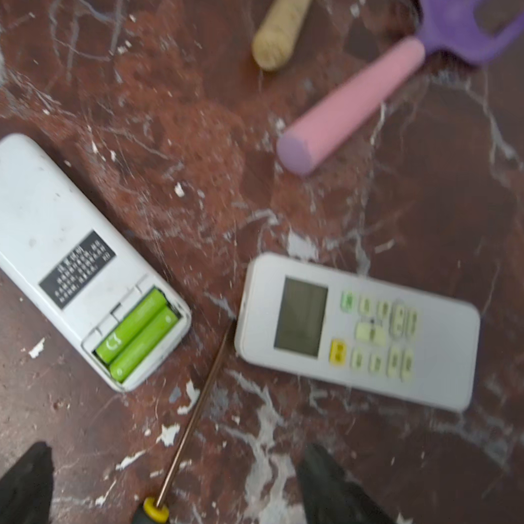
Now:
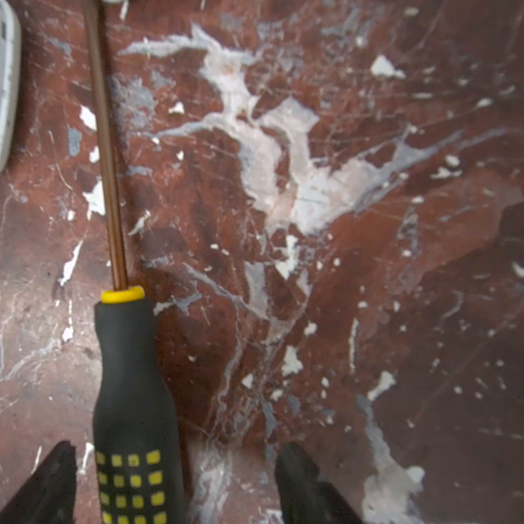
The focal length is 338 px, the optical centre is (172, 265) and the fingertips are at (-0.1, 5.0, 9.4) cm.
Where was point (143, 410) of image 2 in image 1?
out of view
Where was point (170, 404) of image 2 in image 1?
out of view
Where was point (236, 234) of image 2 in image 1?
[228, 505]
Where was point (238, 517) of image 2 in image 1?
out of view
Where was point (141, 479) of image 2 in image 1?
out of view
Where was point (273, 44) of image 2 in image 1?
[294, 424]
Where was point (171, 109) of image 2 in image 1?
[233, 417]
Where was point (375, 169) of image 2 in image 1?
[306, 518]
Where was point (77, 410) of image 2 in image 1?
out of view
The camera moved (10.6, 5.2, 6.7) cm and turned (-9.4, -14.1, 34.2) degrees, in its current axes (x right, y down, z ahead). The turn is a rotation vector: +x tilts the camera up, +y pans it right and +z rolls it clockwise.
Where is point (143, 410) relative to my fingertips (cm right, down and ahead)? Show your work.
Same point in image 1: out of view, so can't triangulate
Estimated depth ≈ 9.9 cm
Right of the camera ≈ -0.8 cm
Down from the camera ≈ 4.0 cm
From the fingertips = (right, down, depth) − fingertips = (-0.8, 4.0, 9.9) − (-0.1, 5.0, 9.4) = (-0.7, -1.0, 0.5) cm
Between the fingers? maybe
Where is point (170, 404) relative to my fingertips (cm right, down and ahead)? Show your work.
Same point in image 1: out of view, so can't triangulate
Estimated depth ≈ 10.5 cm
Right of the camera ≈ 0.0 cm
Down from the camera ≈ 4.0 cm
From the fingertips = (right, down, depth) − fingertips = (0.0, 4.0, 10.5) − (-0.1, 5.0, 9.4) = (0.1, -1.0, 1.1) cm
Between the fingers? maybe
